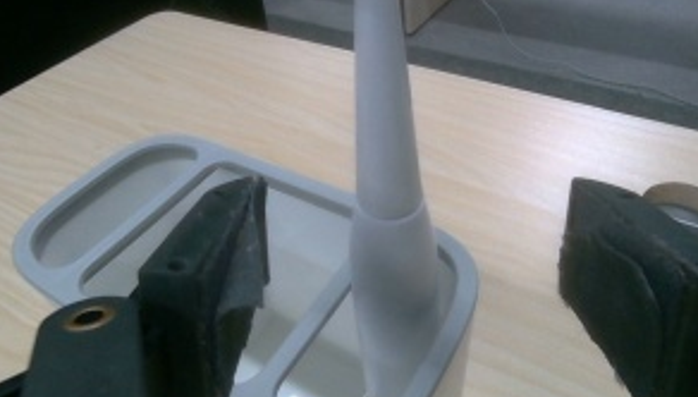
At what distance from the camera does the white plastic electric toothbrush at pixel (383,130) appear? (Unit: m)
About 0.109 metres
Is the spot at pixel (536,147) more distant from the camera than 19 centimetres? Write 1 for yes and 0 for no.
1
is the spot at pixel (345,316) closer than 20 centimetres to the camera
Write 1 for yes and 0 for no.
1
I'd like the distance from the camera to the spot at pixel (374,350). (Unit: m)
About 0.145 metres
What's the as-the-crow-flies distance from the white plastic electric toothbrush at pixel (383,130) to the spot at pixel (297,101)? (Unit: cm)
About 32.9 centimetres
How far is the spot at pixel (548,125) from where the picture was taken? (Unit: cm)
About 37.3 centimetres
